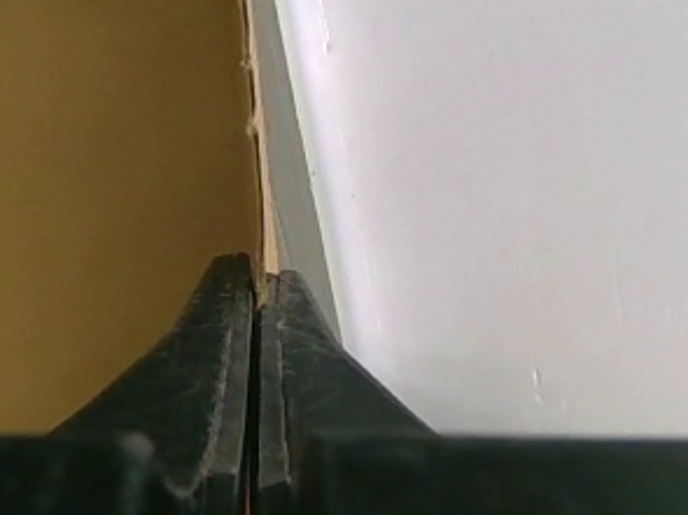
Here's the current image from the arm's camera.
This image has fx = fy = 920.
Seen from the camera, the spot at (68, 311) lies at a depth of 22.5 centimeters.
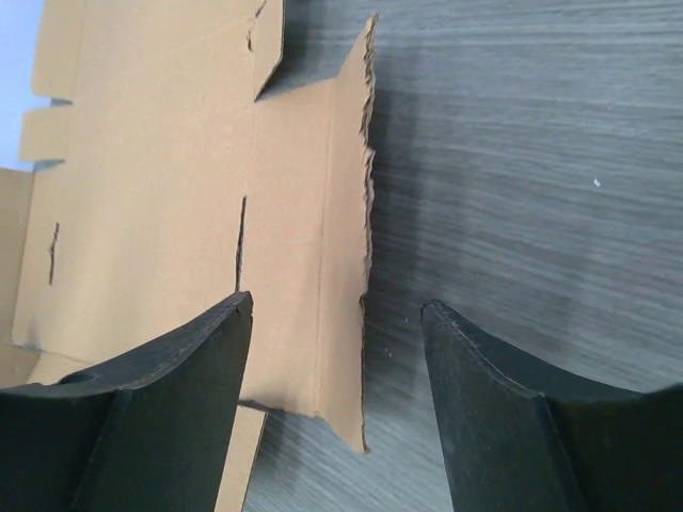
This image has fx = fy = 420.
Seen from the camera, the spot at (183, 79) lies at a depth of 31.4 centimeters.
